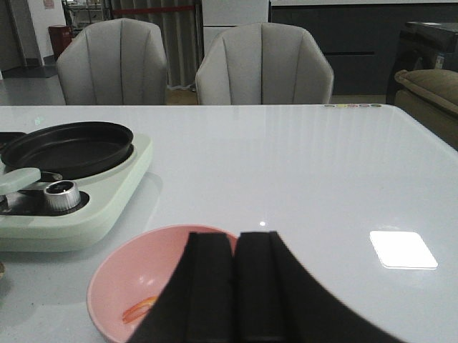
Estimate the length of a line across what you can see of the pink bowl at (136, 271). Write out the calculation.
Physical span ≈ 12.6 cm
Opposite edges: (92, 319), (203, 225)
Apparent span = √((203 − 92)² + (319 − 225)²) = 145 px
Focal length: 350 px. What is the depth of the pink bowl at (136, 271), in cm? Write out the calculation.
Distance = focal length × physical span / apparent span = 350 × 12.6 / 145 = 30.4 cm
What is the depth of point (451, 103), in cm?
124.9
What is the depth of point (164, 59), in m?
1.476
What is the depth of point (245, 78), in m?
1.307
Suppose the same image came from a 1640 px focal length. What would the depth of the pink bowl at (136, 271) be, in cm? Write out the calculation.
Distance = focal length × physical span / apparent span = 1640 × 12.6 / 145 = 142.5 cm
